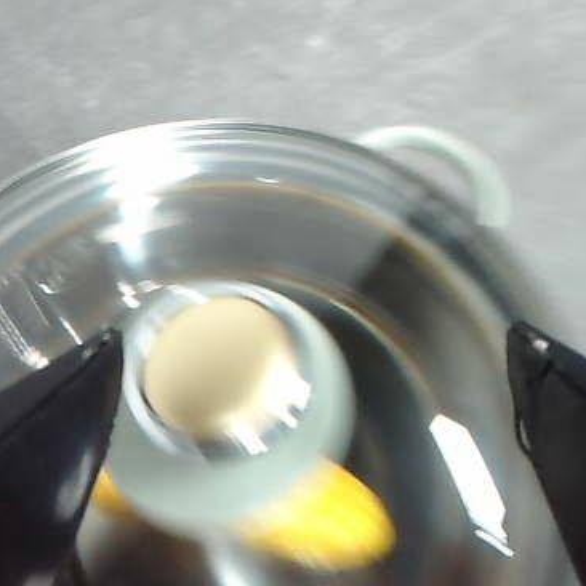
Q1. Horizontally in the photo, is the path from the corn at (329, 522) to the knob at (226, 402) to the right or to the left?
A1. left

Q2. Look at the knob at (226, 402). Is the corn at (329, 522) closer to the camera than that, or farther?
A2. farther

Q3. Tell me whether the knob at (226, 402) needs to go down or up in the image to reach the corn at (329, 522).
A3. down

